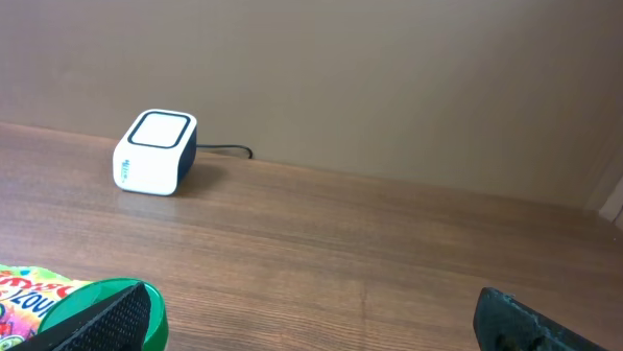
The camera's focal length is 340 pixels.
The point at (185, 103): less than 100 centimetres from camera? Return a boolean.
true
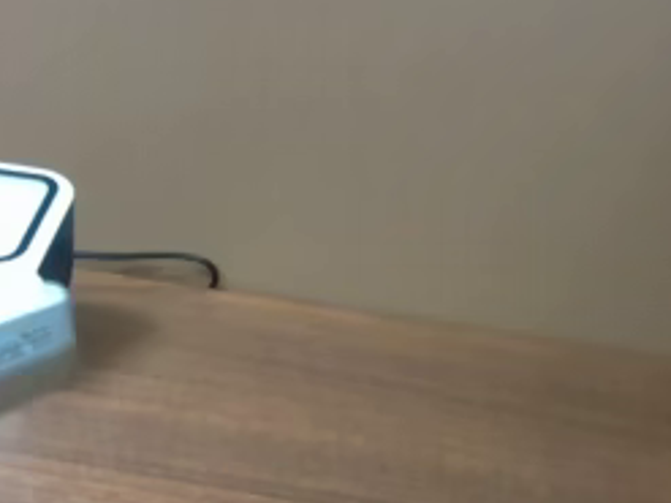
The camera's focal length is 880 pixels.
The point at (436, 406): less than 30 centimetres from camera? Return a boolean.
false
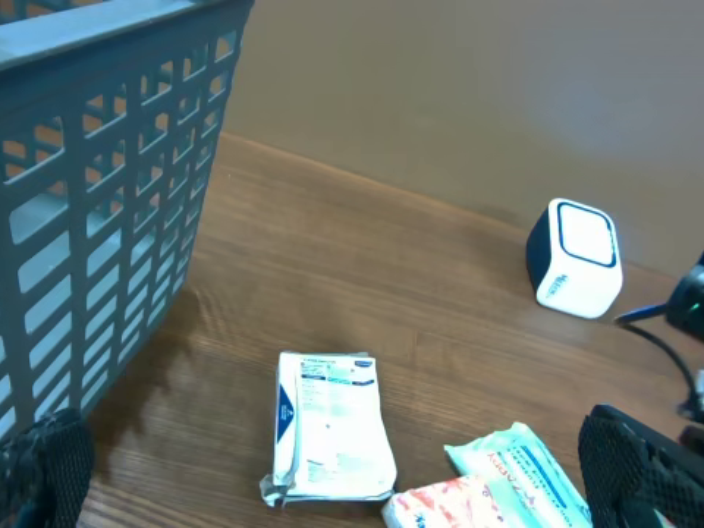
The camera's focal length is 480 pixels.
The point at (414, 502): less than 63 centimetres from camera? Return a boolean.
true
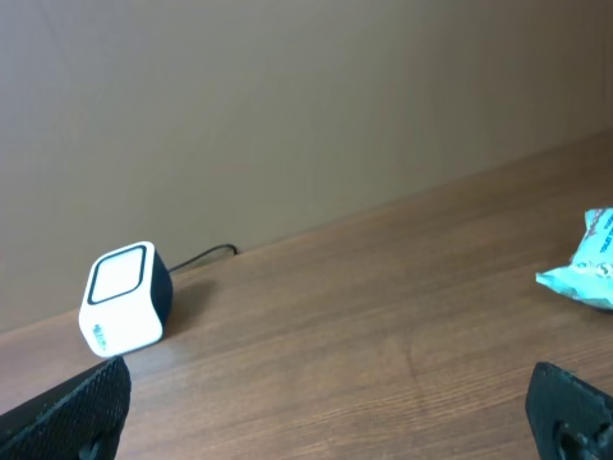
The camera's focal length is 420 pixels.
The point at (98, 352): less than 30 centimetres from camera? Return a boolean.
false
